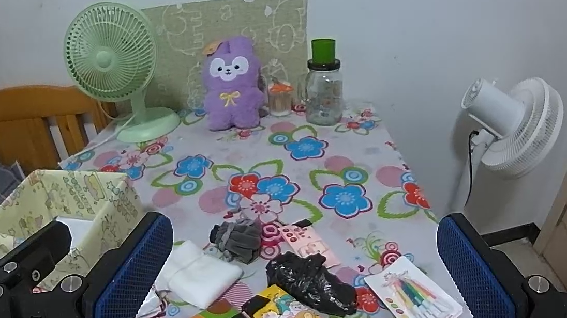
Question: If I put my fingers on the left side of the purple plush, from the camera's view, are they between the purple plush and the white fan?
Answer: no

Question: If the robot exchanged the positions of the white fan and the purple plush, would the purple plush appear on the right or left of the white fan?
Answer: right

